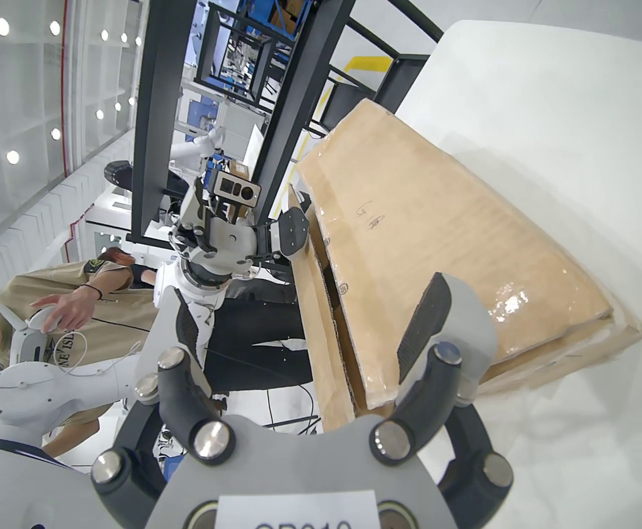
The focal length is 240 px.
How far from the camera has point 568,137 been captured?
0.224 metres

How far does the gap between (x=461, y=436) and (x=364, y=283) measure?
13.8 centimetres

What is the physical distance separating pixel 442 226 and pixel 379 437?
0.157 meters

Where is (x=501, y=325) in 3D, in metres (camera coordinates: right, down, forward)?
(0.106, 0.034, 0.132)

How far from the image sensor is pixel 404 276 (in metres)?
0.184

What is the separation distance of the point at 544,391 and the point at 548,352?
0.160 meters

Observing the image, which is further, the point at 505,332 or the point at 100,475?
the point at 505,332

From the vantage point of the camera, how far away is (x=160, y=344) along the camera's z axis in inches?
3.25

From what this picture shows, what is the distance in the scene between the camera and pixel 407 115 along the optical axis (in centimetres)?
44.9

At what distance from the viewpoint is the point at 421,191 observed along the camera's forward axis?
193mm

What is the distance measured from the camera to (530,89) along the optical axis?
260 millimetres

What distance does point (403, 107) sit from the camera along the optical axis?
46.0 cm

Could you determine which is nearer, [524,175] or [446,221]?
[446,221]

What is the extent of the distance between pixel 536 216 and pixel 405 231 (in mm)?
176

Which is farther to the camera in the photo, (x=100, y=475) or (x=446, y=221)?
(x=446, y=221)

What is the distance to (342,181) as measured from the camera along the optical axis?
0.262 m

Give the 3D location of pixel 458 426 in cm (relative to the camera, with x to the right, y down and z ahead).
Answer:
(4.5, 4.9, 7.2)
